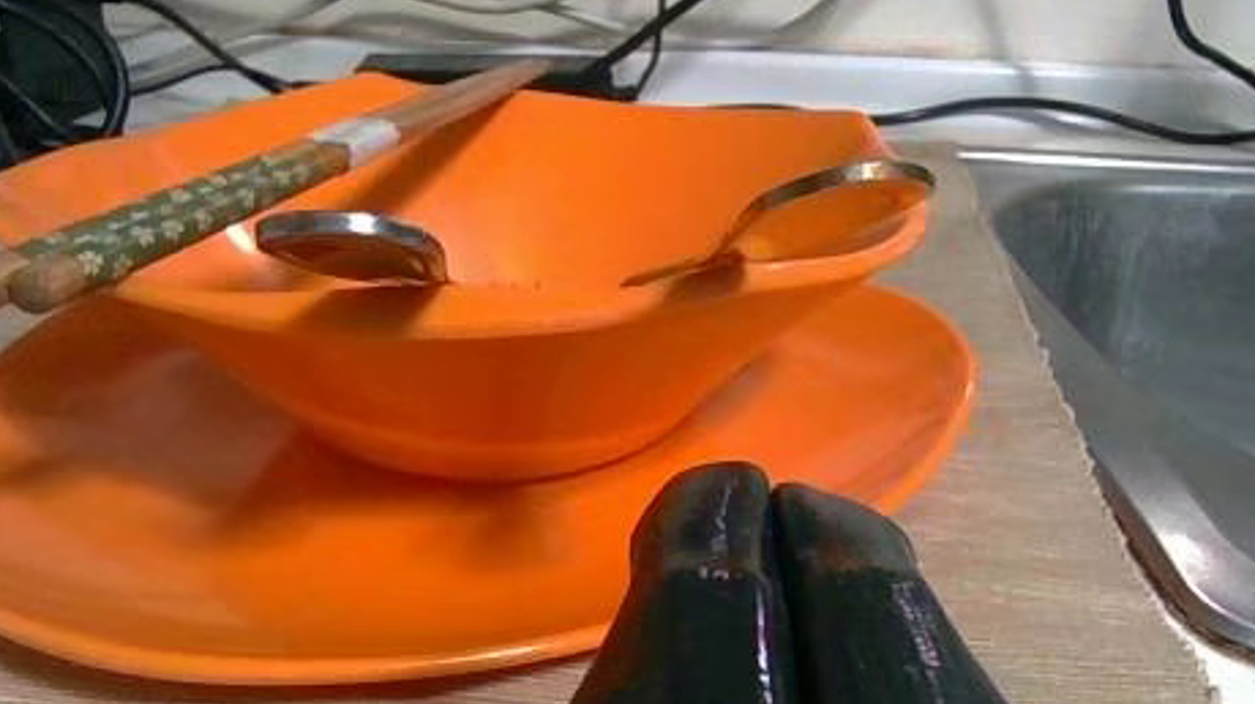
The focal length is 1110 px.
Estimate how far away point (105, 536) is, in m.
0.196
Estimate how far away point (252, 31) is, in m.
0.609
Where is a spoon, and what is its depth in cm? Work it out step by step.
Location: (350, 246)
Endpoints: (347, 280), (351, 210)
Size in pixels = √((351 - 347)² + (280 - 210)²) = 70 px
Real size ≈ 1.1 cm
Depth = focal length · real size / size in pixels = 1110 · 1.1 / 70 = 17.4 cm
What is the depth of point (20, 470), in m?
0.209
